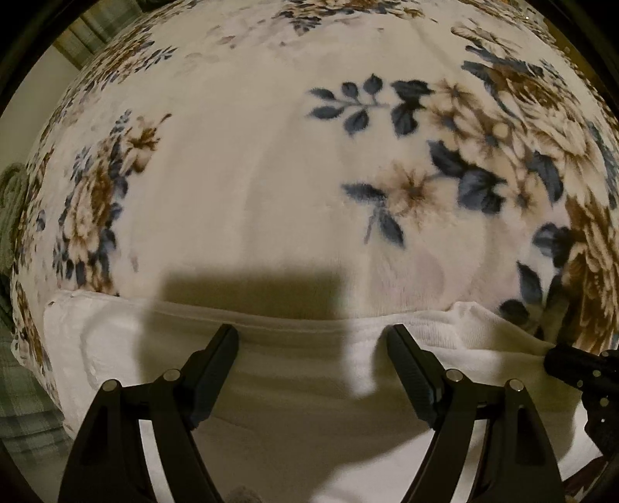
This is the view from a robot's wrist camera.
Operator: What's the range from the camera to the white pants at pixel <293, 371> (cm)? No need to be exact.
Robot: Looks like 11 cm.
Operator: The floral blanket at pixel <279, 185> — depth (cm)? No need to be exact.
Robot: About 12 cm.
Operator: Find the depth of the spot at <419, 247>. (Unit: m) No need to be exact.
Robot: I'd estimate 0.11 m.
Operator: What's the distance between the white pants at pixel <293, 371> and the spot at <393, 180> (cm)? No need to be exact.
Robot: 11 cm
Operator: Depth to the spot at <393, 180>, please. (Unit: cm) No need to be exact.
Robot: It's about 12 cm away.
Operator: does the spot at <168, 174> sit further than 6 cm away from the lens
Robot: yes
